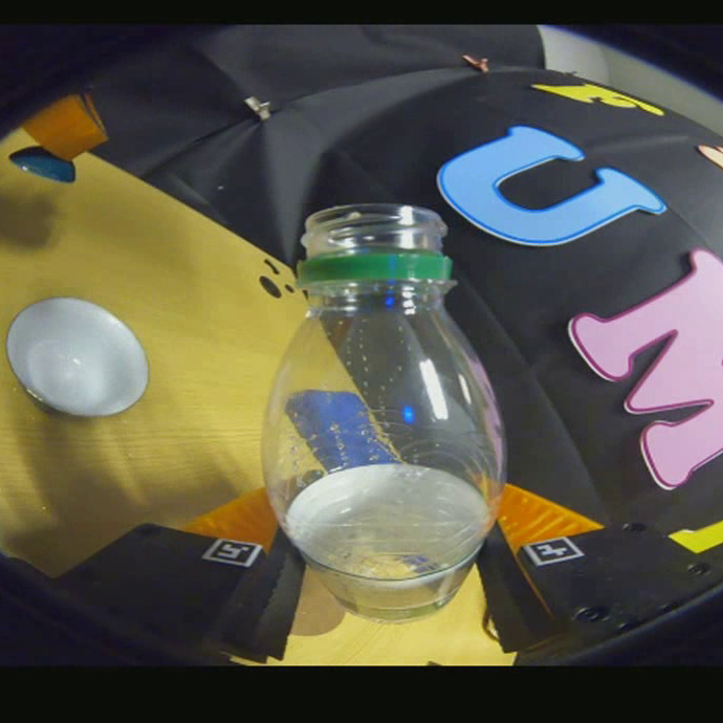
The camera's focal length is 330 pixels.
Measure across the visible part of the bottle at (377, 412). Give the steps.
Actual size ≈ 5.7 cm
Edge pixels: (265, 416), (497, 409)
Size in pixels = √((497 - 265)² + (416 - 409)²) = 232 px
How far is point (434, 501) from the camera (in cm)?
7.1
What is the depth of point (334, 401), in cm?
7.0
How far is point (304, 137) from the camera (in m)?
0.410
